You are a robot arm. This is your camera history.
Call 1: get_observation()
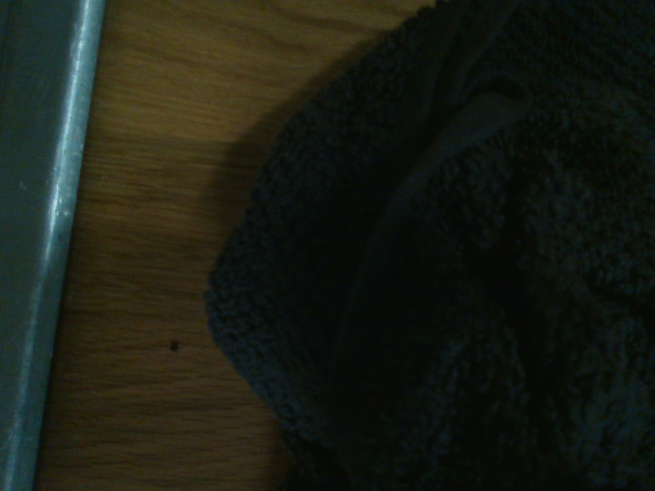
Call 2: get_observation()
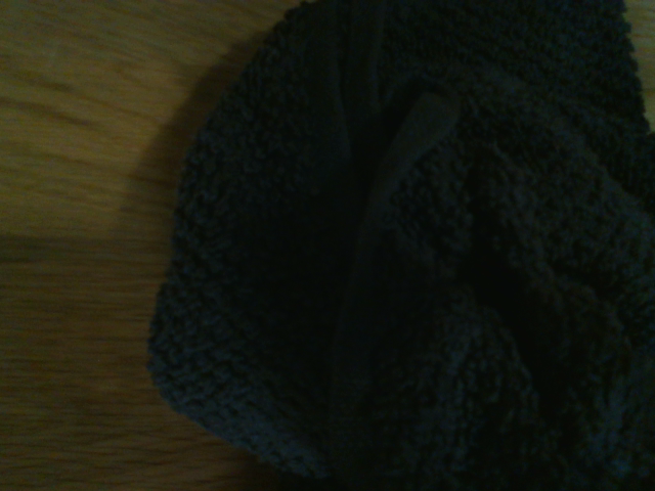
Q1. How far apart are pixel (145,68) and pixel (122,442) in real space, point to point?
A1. 4 inches.

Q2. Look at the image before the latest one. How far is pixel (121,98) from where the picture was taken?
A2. 7 inches.

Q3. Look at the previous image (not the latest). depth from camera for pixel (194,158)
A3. 7 inches.

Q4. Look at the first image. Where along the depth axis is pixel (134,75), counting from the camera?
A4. 7 inches.

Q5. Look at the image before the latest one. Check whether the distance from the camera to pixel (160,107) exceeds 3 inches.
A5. Yes.

